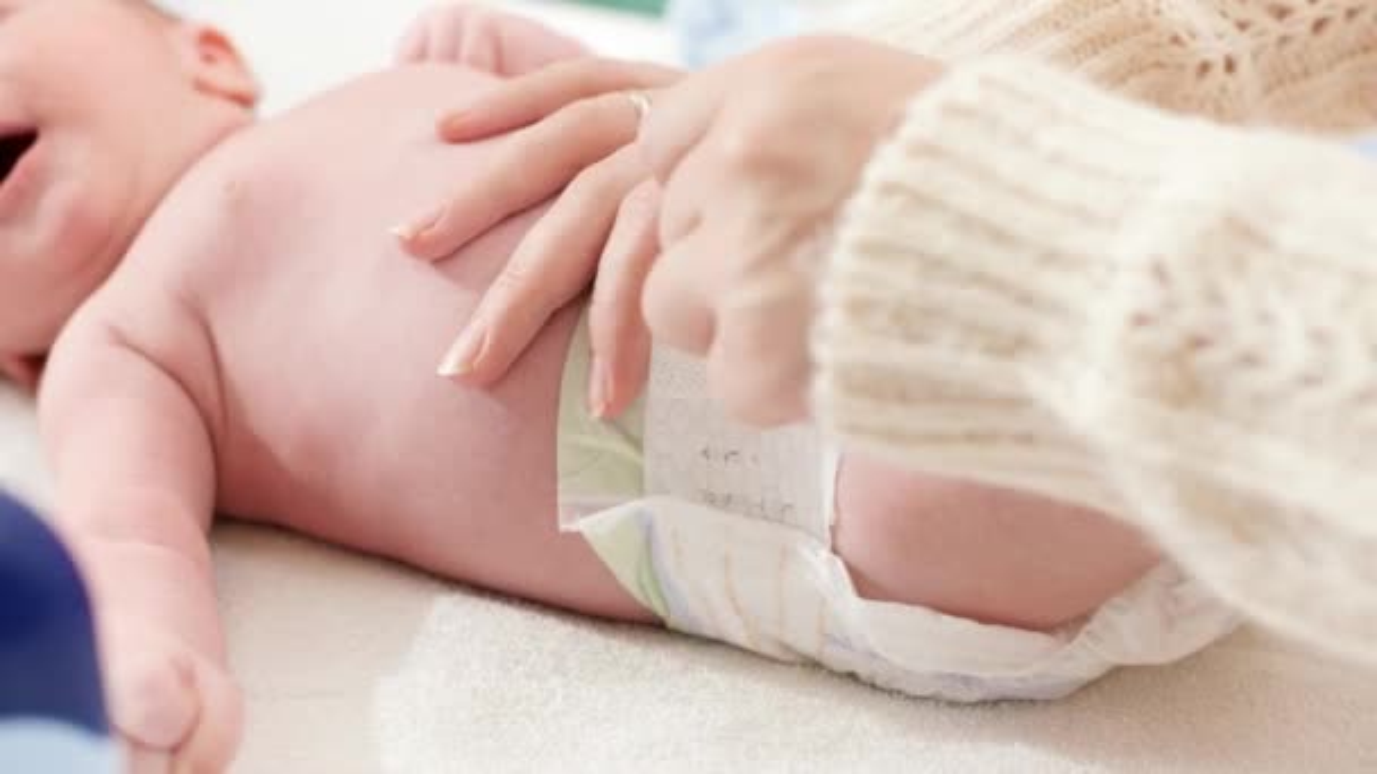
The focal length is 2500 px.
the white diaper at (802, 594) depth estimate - 66.1 centimetres
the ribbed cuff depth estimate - 48.7 centimetres
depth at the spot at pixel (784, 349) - 50.0 centimetres
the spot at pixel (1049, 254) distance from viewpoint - 48.5 centimetres
